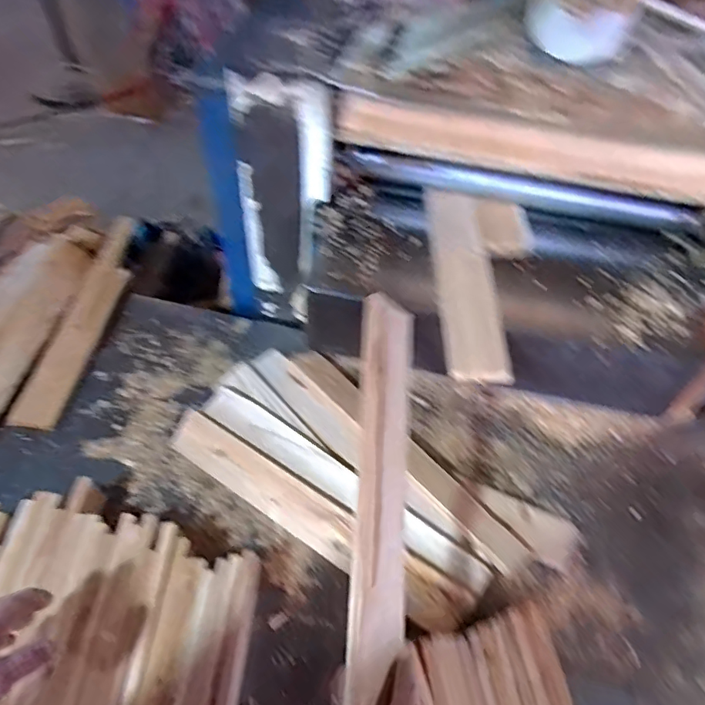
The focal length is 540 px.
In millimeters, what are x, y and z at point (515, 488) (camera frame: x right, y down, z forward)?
(256, 214, 822)

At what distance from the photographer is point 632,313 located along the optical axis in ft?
2.310

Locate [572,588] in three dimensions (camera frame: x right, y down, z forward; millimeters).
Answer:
(306, 328, 716)

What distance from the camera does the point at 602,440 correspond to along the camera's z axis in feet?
2.892

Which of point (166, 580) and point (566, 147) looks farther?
point (566, 147)

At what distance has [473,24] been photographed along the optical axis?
74.2 cm

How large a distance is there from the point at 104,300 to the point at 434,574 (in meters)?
0.740

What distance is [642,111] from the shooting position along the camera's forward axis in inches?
26.36

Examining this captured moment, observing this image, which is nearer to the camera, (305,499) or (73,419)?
(305,499)

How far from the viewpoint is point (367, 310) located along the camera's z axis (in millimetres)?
633

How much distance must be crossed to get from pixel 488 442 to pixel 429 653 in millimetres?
362

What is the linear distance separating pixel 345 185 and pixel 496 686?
0.719 meters

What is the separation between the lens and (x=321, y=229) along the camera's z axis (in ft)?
2.626

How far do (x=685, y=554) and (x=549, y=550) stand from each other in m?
0.188

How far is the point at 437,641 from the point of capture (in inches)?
24.01

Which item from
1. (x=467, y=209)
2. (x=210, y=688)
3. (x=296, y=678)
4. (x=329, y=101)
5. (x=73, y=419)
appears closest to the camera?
(x=210, y=688)

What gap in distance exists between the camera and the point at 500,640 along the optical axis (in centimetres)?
60.2

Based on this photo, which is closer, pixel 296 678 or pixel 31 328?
pixel 296 678

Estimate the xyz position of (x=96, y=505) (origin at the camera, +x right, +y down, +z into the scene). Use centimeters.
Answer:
(-37.2, 22.4, 77.6)

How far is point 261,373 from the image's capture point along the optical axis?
88.1cm

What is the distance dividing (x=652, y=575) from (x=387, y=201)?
0.674 meters

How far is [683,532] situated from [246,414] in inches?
26.58

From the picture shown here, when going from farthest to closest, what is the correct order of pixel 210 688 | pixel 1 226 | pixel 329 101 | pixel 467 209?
pixel 1 226
pixel 467 209
pixel 329 101
pixel 210 688
